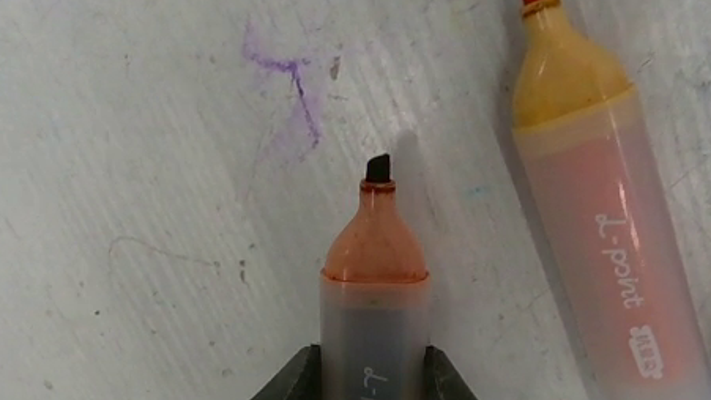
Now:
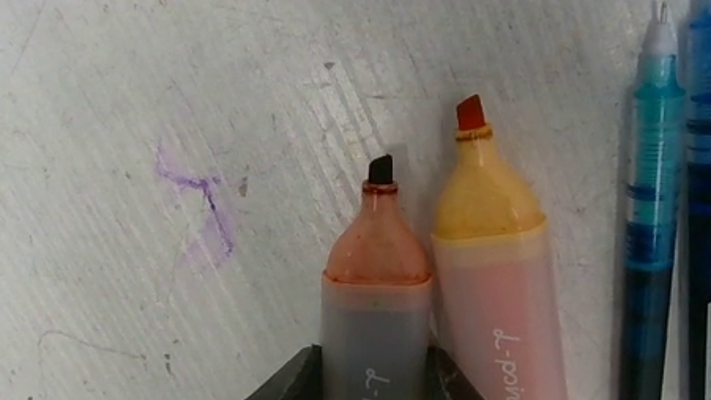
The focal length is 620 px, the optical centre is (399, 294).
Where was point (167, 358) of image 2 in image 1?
[242, 265]
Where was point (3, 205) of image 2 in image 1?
[81, 98]
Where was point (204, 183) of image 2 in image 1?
[292, 65]
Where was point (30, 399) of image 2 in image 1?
[97, 313]
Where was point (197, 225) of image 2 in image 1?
[283, 114]
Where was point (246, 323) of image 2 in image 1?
[329, 224]
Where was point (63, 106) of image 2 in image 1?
out of view
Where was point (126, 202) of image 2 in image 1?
[209, 90]
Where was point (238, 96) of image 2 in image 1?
out of view
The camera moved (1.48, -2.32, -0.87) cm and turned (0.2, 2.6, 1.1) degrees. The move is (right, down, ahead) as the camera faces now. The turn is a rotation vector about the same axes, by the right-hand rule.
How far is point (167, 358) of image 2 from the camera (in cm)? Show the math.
In image 1: (242, 265)
Lens distortion: small
Corrected for the turn = (242, 265) rotated by (-0.2, -2.6, -1.1) degrees = (211, 270)
Disparity in y = 270 - 358 = -88 px
Pixels from centre = 270 - 294 = -24 px
Depth = (focal length × move down - pixels from centre × move ahead) / disparity = (620 × (-2.32) - (-24) × (-0.87)) / (-88) = (-1438.4 - 20.88) / (-88) = -1459.28 / (-88) = 16.6 cm
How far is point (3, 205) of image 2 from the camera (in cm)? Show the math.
In image 1: (81, 98)
Lens distortion: small
Corrected for the turn = (81, 98) rotated by (-0.2, -2.6, -1.1) degrees = (41, 102)
Disparity in y = 102 - 205 = -103 px
Pixels from centre = 102 - 294 = -192 px
Depth = (focal length × move down - pixels from centre × move ahead) / disparity = (620 × (-2.32) - (-192) × (-0.87)) / (-103) = (-1438.4 - 167.04) / (-103) = -1605.44 / (-103) = 15.6 cm
